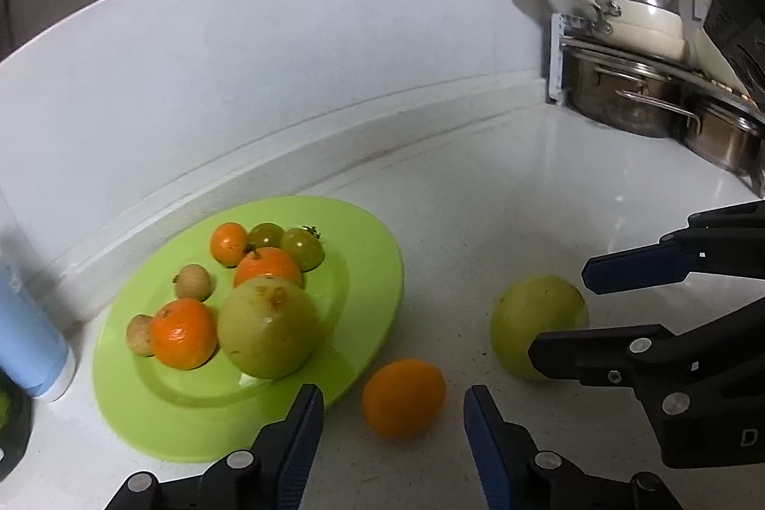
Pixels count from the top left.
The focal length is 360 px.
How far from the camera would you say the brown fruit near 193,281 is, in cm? Approx. 21.0 cm.
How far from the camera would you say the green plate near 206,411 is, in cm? Approx. 15.7 cm.
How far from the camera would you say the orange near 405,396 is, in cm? Approx. 13.7 cm.
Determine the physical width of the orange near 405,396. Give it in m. Approx. 0.036 m.
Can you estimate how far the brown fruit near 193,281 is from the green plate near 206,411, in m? Approx. 0.096 m.
